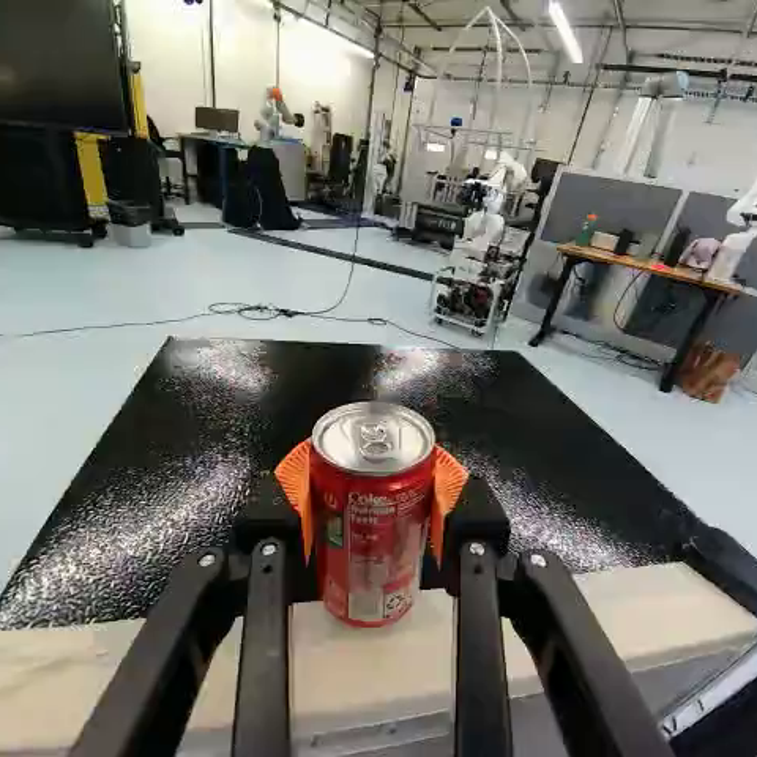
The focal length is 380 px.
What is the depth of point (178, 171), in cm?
594.6
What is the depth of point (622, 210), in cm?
276.7
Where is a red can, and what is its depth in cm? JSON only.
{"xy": [372, 529], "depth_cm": 16.4}
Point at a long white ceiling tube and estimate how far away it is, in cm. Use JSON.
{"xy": [563, 32], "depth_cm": 535.1}
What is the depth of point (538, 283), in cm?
325.0
